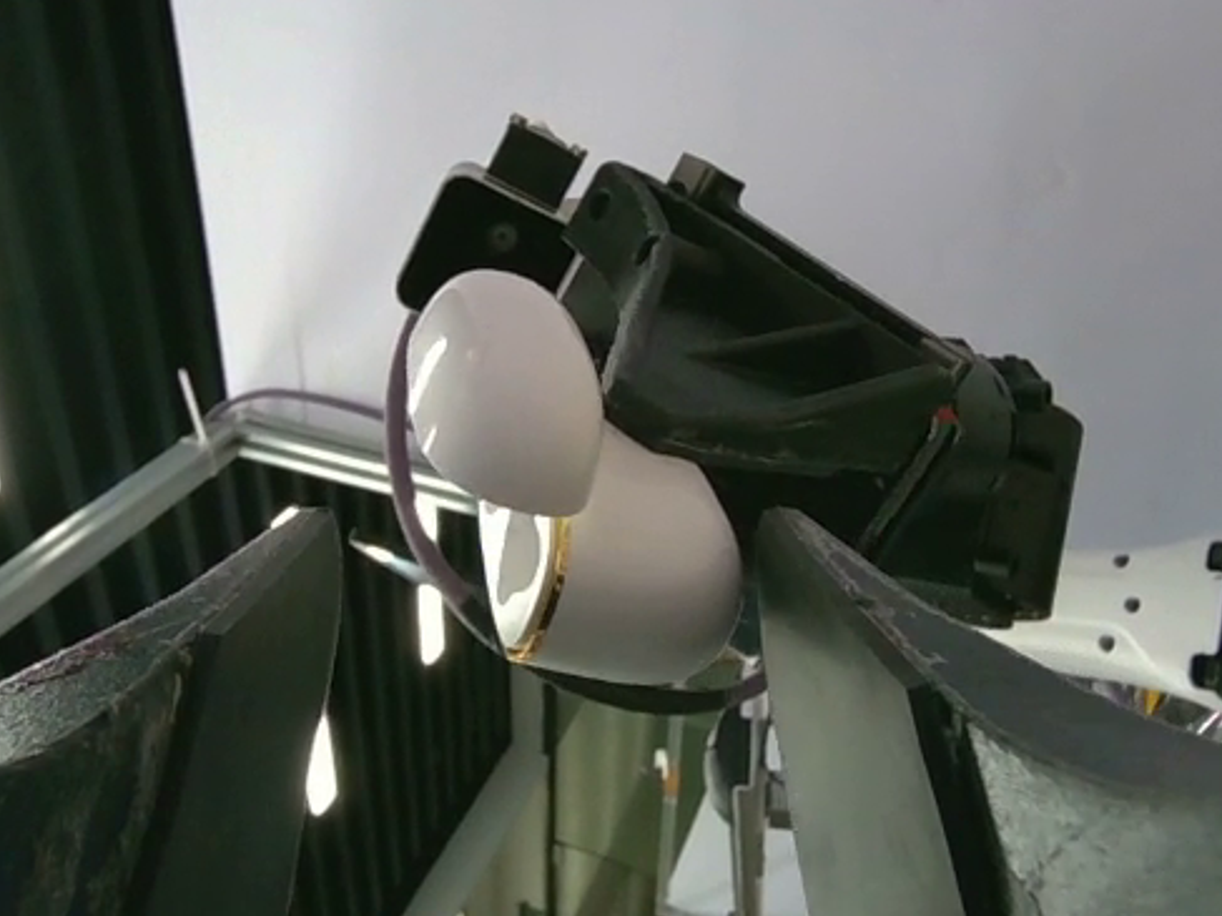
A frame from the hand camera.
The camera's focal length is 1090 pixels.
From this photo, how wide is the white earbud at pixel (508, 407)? 22 millimetres
